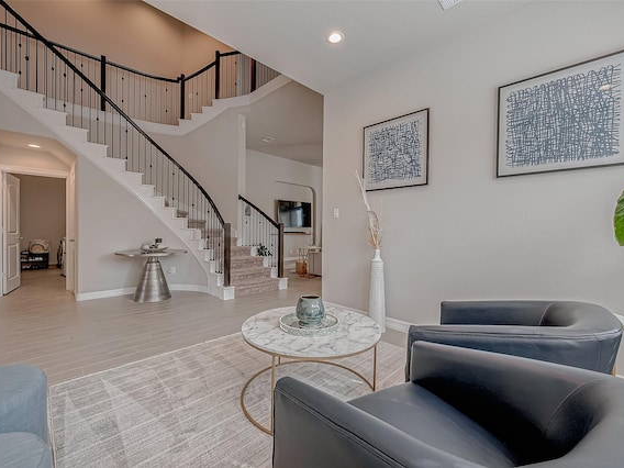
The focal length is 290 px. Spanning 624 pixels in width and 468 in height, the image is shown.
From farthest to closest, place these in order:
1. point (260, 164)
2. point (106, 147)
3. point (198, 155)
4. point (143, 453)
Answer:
point (260, 164)
point (198, 155)
point (106, 147)
point (143, 453)

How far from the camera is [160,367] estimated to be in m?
2.20

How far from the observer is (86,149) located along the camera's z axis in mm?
4263

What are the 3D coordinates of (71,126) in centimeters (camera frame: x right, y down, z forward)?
(-367, -163, 430)

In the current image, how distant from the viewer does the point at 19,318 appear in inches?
128

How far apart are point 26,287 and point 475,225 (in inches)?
276

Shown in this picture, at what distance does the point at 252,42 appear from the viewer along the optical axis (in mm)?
2792

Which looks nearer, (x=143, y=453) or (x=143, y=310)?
(x=143, y=453)

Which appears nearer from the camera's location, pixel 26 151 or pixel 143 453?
pixel 143 453

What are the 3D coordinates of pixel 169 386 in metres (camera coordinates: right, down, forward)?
(-0.98, 1.04, 1.95)

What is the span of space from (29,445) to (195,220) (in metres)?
5.14

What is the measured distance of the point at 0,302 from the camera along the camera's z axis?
391cm

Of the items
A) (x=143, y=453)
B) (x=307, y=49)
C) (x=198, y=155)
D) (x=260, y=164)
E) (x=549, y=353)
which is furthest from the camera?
(x=260, y=164)

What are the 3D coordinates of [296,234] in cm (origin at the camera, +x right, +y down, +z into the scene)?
(-48, 2, 837)

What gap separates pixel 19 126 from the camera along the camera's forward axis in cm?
376

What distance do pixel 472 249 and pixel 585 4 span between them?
185cm

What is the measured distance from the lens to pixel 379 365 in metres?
2.32

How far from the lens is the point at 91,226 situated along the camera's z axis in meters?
4.35

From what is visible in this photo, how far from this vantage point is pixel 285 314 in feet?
6.70

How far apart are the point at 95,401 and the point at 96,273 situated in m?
3.31

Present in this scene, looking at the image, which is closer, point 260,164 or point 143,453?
point 143,453

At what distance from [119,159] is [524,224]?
5366 mm

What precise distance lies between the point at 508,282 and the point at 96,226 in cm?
535
